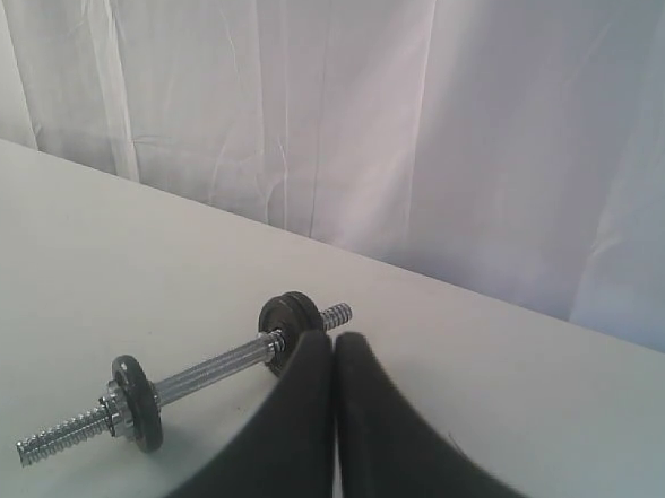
Which sits closer to the camera, pixel (481, 107) or the plate at (284, 314), in this frame?

plate at (284, 314)

